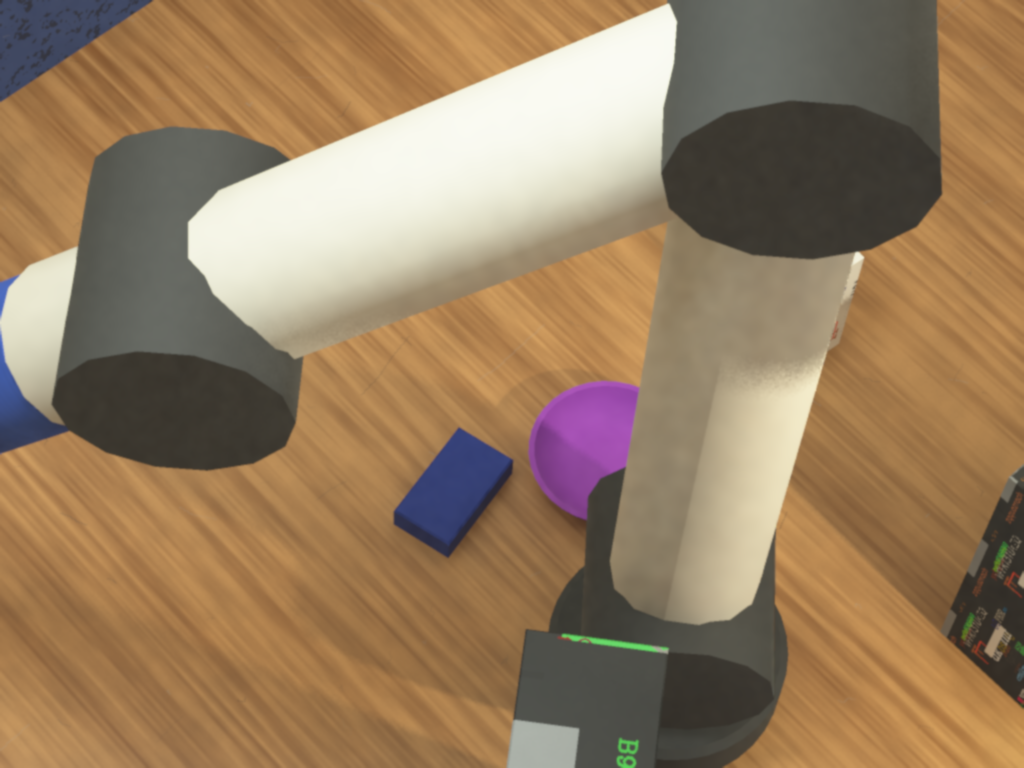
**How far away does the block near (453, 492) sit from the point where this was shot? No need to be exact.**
Approx. 1.3 m

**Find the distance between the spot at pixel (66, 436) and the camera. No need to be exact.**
Approx. 1.4 m

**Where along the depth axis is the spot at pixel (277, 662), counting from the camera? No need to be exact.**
Approx. 1.3 m

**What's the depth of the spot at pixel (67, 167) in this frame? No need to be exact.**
Approx. 1.4 m

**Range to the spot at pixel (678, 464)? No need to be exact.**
Approx. 1.1 m

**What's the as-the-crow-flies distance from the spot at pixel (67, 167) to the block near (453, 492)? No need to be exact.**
Approx. 0.3 m

